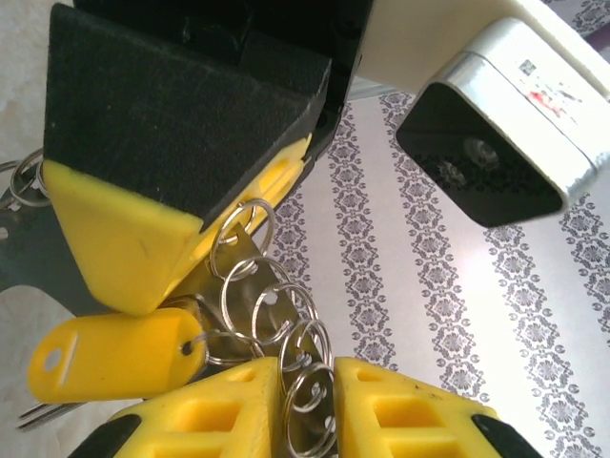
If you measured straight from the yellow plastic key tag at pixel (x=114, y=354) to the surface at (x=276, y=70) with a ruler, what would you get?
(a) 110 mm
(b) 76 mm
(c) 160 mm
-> (b) 76 mm
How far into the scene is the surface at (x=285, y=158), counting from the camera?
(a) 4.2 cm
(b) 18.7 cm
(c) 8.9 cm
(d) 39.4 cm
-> (c) 8.9 cm
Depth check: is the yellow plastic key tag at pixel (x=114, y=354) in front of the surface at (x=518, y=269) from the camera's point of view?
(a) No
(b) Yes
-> (b) Yes
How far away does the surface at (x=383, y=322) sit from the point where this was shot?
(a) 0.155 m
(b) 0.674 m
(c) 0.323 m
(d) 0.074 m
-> (b) 0.674 m
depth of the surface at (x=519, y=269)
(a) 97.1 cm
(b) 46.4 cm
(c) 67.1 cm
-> (c) 67.1 cm
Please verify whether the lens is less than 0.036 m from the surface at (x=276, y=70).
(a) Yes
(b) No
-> (b) No
